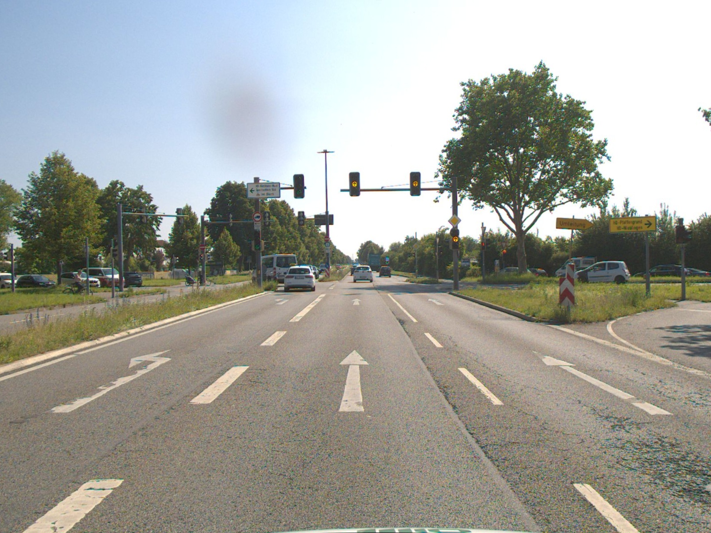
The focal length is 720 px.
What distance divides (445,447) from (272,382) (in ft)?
13.5

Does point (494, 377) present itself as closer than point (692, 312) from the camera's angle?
Yes

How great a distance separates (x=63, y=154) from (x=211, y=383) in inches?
2011

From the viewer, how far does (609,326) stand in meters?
18.4

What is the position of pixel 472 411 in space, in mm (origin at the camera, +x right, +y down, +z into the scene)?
(1268, 1495, 7734)

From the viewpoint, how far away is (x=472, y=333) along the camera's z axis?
16633mm

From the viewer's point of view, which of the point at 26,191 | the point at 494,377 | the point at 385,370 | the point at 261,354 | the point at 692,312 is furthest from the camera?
the point at 26,191

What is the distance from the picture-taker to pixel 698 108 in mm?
23635

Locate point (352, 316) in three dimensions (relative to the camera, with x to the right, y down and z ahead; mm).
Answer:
(-81, 1460, 21945)

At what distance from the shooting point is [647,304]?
82.9 ft

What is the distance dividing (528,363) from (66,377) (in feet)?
23.0

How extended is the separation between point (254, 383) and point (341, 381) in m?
1.16

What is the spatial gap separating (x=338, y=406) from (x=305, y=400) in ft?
1.80

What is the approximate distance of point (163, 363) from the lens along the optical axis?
11.6 metres

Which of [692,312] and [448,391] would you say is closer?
[448,391]

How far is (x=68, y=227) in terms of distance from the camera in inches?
2223

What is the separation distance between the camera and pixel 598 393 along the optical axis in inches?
353

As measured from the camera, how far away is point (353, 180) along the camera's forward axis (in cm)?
4356

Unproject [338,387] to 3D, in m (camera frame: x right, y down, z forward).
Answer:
(-0.22, 1.49, 9.25)

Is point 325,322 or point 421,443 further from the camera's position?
point 325,322

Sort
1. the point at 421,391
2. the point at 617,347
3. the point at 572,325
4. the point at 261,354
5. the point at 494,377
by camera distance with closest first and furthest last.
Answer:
the point at 421,391
the point at 494,377
the point at 261,354
the point at 617,347
the point at 572,325

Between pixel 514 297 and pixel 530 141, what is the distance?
25.2 metres

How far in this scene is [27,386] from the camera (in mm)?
9540
